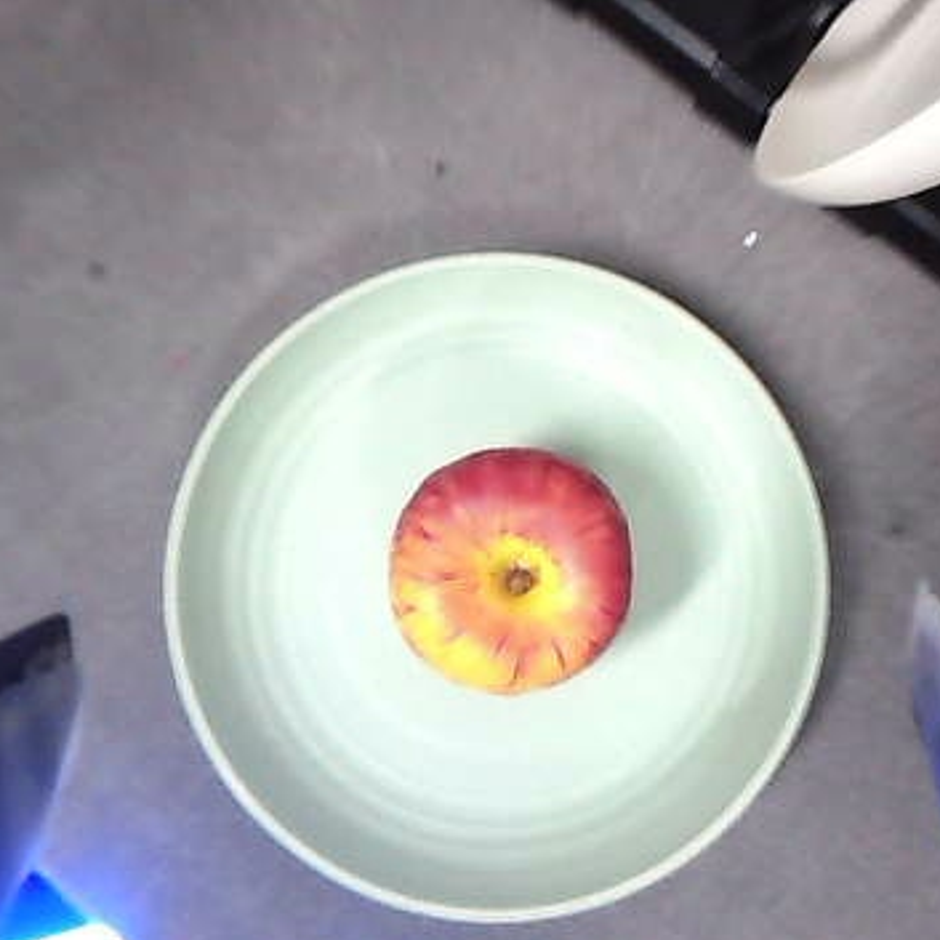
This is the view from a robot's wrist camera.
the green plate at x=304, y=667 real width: 8.0 inches
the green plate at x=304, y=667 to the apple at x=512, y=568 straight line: 3.6 inches
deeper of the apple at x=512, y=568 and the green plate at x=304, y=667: the green plate
